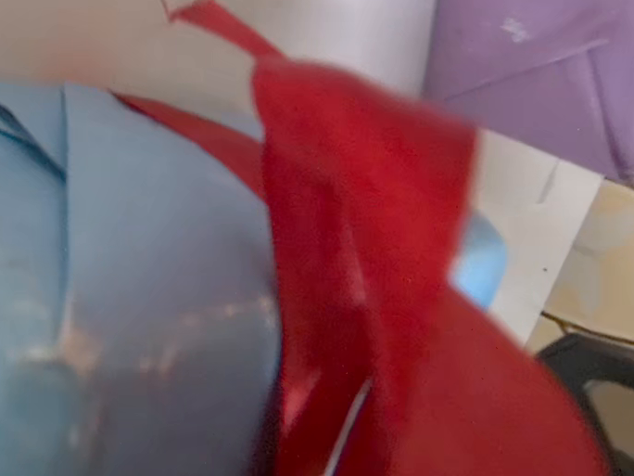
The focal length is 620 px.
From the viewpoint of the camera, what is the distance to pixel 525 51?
25.8cm

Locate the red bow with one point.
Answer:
(432,345)

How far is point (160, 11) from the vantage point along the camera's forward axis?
0.465 feet

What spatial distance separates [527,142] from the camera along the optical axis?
0.915ft

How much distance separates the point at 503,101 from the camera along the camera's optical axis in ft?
0.897

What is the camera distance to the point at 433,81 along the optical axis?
287 mm

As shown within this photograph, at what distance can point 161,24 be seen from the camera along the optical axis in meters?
0.144

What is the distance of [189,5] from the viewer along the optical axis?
0.149 metres

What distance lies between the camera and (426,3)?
0.262 metres

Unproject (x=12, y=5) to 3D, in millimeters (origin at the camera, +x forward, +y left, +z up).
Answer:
(107, 57, 42)
